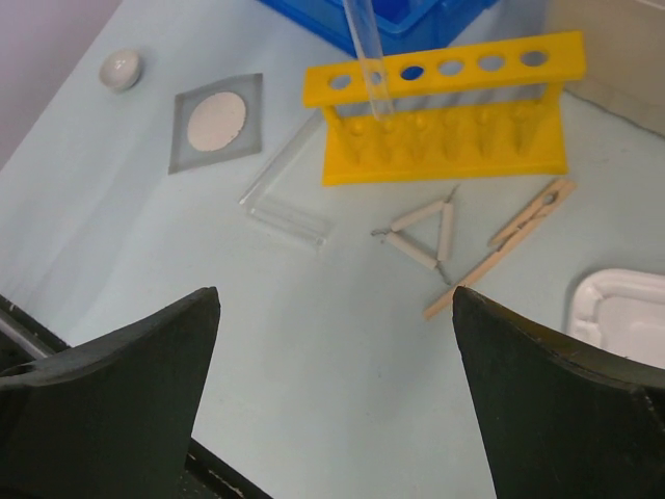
**Which side of the image, right or left, is nearer to the yellow test-tube rack at (x=513, y=137)?**
right

**Scanning the photo from its right edge to its left, does the centre come before or after the yellow test-tube rack at (x=513, y=137)?**
after

